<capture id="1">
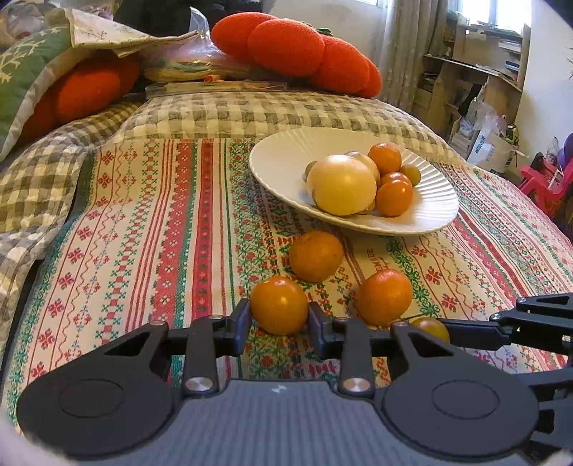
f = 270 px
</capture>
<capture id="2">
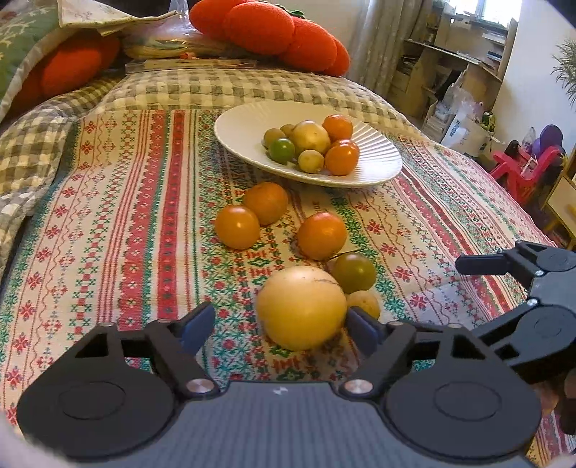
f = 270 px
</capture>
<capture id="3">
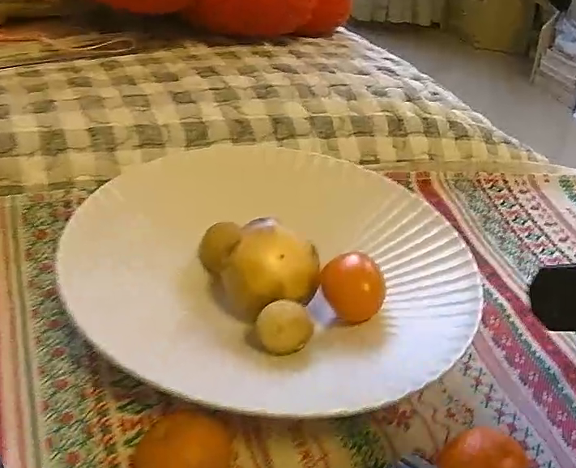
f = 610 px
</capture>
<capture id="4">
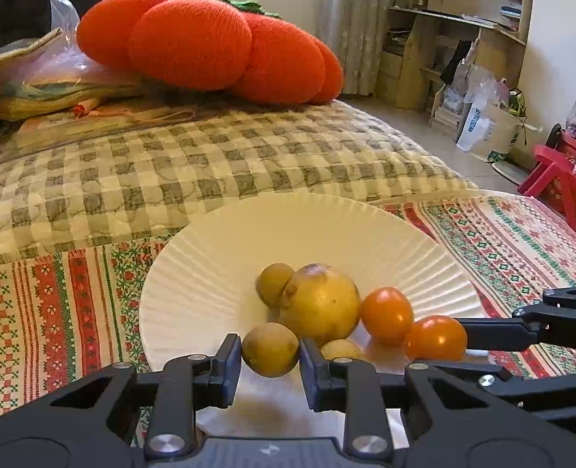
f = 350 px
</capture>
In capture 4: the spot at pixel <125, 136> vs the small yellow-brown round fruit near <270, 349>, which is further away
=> The spot at pixel <125, 136> sits farther back.
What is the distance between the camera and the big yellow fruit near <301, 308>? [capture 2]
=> 13.7 cm or so.
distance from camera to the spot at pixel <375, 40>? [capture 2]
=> Its depth is about 161.3 cm.
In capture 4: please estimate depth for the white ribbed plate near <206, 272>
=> About 22.3 cm.
